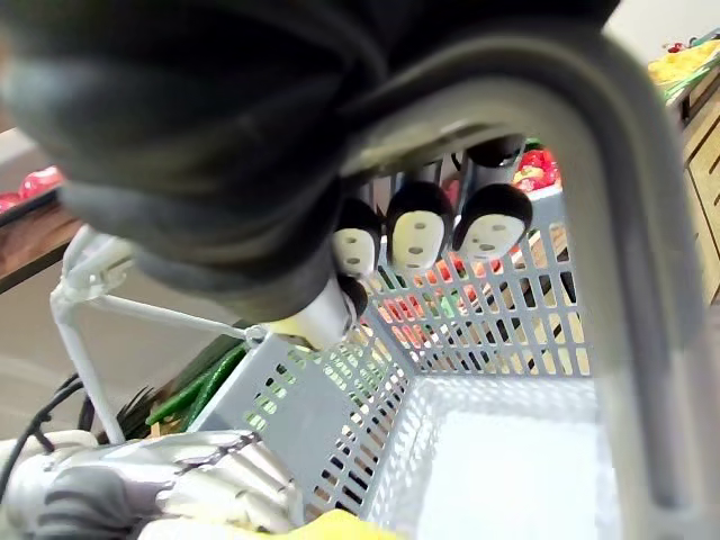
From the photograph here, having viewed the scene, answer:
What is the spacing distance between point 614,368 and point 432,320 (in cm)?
27.1

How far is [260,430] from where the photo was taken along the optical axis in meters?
0.253

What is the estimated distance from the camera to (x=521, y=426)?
320mm

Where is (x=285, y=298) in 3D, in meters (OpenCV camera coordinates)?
(-0.016, 0.004, 0.083)

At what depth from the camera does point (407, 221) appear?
0.094 metres

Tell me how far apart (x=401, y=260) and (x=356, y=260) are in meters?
0.014

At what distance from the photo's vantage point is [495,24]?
4.5 cm

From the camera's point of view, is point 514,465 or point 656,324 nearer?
point 656,324

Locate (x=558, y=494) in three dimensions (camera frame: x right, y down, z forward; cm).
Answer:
(16.8, 17.0, 27.3)

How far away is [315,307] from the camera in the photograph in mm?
93

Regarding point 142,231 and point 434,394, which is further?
point 434,394

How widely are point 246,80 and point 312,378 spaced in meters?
0.269

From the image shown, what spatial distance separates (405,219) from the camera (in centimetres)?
9.4

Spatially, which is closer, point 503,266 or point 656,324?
point 656,324

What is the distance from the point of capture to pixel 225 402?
0.237 m

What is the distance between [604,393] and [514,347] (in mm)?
276

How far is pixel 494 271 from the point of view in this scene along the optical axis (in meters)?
0.276

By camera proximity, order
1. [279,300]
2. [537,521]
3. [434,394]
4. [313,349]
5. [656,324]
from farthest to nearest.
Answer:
[434,394], [537,521], [313,349], [279,300], [656,324]

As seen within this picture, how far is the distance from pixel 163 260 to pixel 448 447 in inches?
13.12

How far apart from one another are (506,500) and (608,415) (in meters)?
0.291

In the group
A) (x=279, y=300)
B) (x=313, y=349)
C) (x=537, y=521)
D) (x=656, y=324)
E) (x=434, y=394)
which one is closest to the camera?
(x=656, y=324)

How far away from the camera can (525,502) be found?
282 mm

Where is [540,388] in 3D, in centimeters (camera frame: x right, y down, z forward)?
(18.3, 10.1, 32.7)
